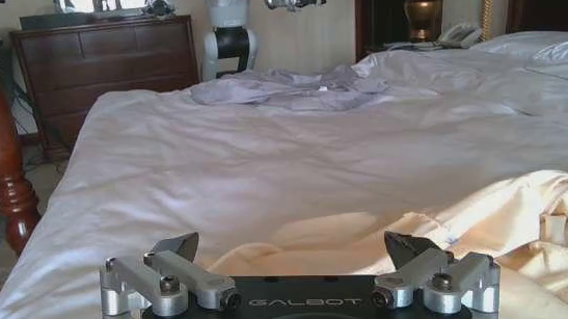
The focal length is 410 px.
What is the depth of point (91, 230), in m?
0.569
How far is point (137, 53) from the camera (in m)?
2.915
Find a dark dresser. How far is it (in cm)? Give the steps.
Location: (108, 69)
Opposite edges: (28, 93), (193, 46)
Size in the image = √((193 − 28)² + (93 − 46)²) = 172 px
Actual size ≈ 116.8 cm
Depth = focal length × actual size ÷ size in the image = 410 × 116.8 ÷ 172 = 278.4 cm
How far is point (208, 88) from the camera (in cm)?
131.7
